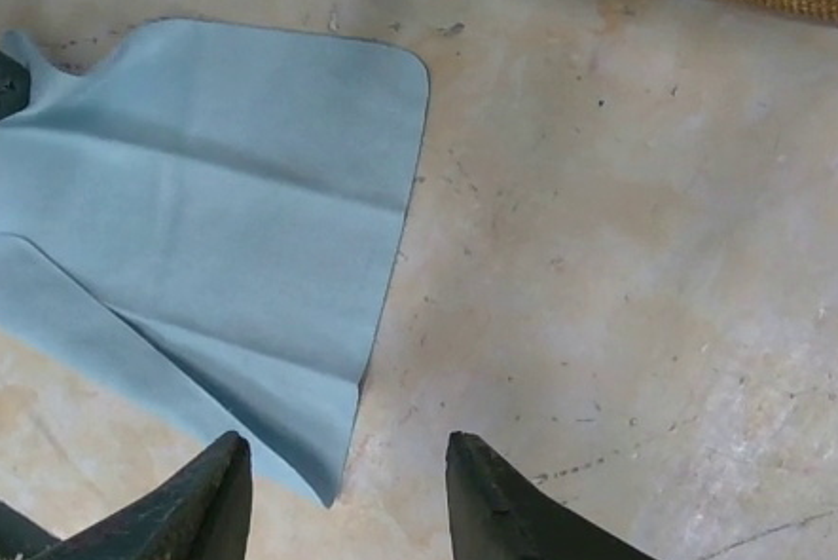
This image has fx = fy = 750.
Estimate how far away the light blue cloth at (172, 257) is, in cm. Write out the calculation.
True size ≈ 11.0 cm
Edge pixels: (138, 401), (230, 24)
Size in the image = √((230 − 138)² + (401 − 24)²) = 388 px
Distance from the camera = focal length × true size ÷ size in the image = 750 × 11.0 ÷ 388 = 21.3 cm
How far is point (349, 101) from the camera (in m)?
0.20
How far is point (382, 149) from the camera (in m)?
0.20
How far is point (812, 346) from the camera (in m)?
0.17
